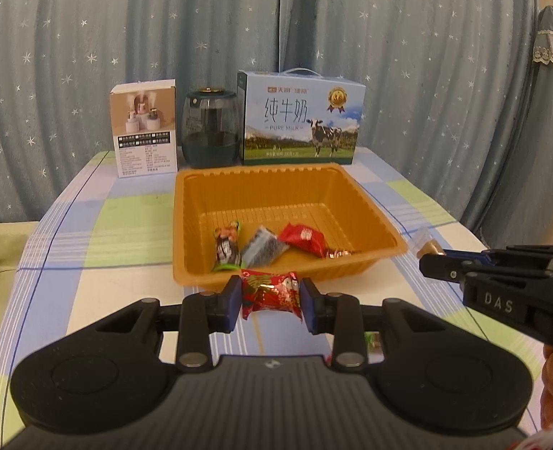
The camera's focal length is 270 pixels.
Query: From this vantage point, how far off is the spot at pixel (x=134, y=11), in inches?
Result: 17.6
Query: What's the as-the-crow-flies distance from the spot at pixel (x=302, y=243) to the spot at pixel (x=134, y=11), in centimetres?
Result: 69.7
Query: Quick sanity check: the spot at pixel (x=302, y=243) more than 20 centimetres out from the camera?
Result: Yes.
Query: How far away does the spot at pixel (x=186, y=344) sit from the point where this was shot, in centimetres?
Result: 6.7
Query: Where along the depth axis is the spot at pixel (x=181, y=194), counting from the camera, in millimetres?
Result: 337
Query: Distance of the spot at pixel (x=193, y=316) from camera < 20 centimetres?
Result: Yes.
